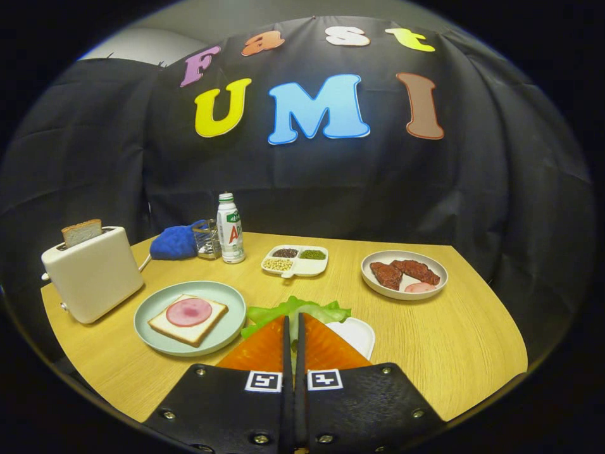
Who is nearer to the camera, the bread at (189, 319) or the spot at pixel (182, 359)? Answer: spot at pixel (182, 359)
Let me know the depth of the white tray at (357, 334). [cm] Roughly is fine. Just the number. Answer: 27
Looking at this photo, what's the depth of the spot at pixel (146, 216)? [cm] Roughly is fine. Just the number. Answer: 102
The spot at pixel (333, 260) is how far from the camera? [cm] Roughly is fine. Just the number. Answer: 56
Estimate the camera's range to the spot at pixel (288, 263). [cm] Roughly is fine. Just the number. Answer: 52
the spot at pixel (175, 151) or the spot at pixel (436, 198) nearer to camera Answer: spot at pixel (436, 198)
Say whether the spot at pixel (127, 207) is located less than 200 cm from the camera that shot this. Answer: yep
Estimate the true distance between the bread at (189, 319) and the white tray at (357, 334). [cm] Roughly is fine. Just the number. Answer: 27
